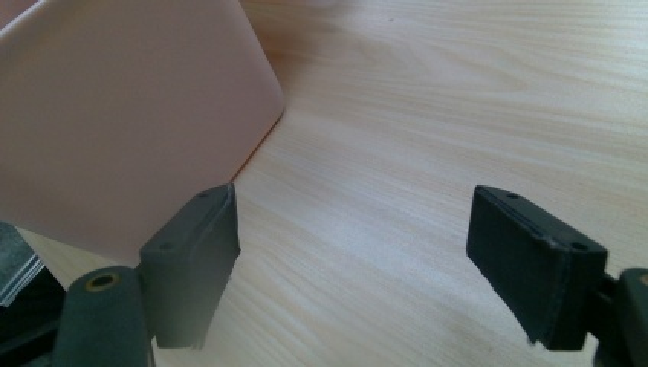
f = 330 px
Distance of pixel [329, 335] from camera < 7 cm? No.
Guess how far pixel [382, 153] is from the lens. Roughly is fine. Roughly 19 cm.
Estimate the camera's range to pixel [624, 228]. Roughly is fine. Roughly 13 cm.
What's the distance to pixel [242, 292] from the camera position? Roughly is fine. Roughly 17 cm.
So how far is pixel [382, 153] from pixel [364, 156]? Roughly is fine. Roughly 1 cm.
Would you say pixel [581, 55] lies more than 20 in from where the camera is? No.
